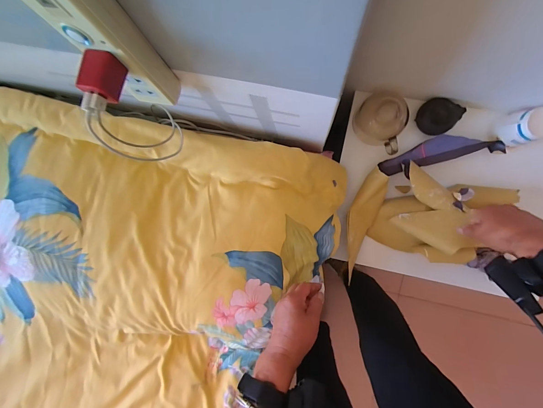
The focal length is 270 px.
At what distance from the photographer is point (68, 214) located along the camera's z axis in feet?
1.534

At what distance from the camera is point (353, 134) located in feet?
1.934

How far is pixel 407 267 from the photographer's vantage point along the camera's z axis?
0.592 meters

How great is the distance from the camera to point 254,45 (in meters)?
0.431

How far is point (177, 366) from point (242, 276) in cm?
29.1

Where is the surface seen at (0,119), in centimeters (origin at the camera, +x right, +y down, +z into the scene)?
(-49.5, -15.5, 48.5)

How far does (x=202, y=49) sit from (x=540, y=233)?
0.500m

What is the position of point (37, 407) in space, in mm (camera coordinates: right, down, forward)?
(-567, 494, 644)

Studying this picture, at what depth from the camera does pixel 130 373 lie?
0.594 metres

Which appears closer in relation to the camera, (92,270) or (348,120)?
(92,270)

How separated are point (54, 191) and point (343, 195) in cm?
53.8

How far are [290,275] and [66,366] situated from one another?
57.5 cm

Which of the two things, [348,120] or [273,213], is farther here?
[348,120]

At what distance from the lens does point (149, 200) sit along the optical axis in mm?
475

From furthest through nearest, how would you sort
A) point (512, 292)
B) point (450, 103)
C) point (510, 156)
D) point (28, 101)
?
point (510, 156) → point (450, 103) → point (28, 101) → point (512, 292)

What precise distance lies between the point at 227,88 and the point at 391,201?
411mm

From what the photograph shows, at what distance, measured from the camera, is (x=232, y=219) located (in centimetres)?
47.2

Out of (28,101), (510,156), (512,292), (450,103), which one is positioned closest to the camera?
(512,292)

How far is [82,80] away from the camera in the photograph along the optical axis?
0.248m

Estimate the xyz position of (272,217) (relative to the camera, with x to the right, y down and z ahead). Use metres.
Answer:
(0.001, 0.024, 0.472)

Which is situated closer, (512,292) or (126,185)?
(512,292)

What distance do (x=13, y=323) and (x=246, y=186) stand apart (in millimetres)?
618

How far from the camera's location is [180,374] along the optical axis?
0.577m
